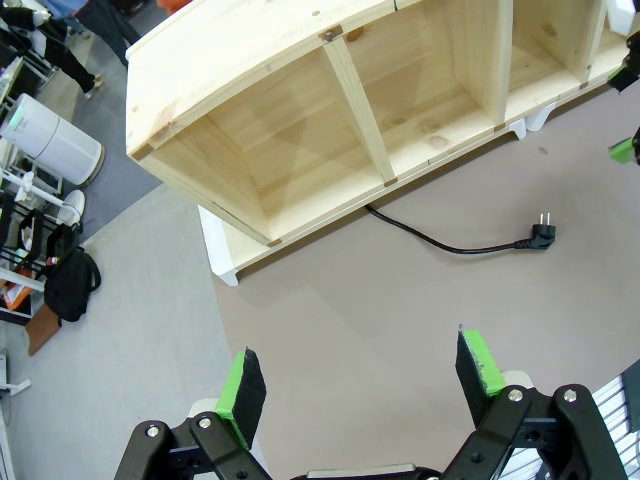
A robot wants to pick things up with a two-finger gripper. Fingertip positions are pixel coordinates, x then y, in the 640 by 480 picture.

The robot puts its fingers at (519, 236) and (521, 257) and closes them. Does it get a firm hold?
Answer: Yes

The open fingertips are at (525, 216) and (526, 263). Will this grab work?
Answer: Yes

